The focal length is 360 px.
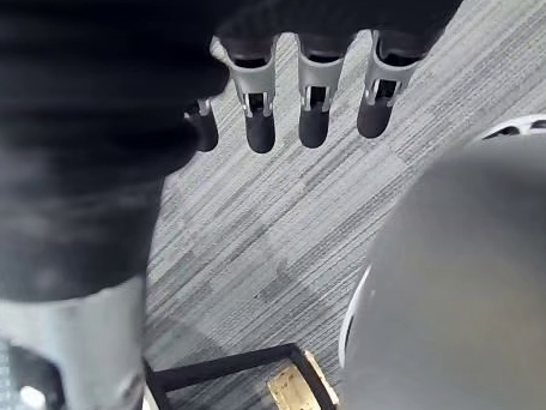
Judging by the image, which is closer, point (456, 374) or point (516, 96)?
point (456, 374)

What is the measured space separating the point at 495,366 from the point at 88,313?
0.122 meters

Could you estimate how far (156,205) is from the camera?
0.217ft

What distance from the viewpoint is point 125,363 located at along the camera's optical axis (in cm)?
7.3

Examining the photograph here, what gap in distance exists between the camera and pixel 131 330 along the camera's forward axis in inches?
2.83

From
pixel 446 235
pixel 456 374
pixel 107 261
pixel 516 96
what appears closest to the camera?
pixel 107 261

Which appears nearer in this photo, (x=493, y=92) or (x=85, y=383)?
(x=85, y=383)

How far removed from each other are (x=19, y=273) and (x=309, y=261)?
2.475ft

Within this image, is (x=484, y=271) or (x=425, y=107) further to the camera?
(x=425, y=107)

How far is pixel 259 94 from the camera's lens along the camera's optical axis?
0.553 ft

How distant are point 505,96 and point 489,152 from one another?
0.611 metres

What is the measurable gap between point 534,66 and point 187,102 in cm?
82.7

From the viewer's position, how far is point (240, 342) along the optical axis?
822mm

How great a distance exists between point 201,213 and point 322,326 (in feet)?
1.462

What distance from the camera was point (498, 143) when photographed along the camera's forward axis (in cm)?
21.0

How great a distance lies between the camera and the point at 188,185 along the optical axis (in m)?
1.039

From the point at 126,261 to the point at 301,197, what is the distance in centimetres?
78.8

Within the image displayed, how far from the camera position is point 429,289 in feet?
0.480

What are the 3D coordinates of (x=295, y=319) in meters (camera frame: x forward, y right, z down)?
(0.774, 0.048, 0.247)

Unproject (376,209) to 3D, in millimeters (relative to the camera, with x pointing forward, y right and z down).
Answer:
(752, 213, 9)

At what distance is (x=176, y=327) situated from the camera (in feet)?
3.033

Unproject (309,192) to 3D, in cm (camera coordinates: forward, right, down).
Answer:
(83.9, 8.4, -2.9)

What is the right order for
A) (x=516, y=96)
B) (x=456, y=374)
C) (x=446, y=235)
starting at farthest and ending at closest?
1. (x=516, y=96)
2. (x=446, y=235)
3. (x=456, y=374)
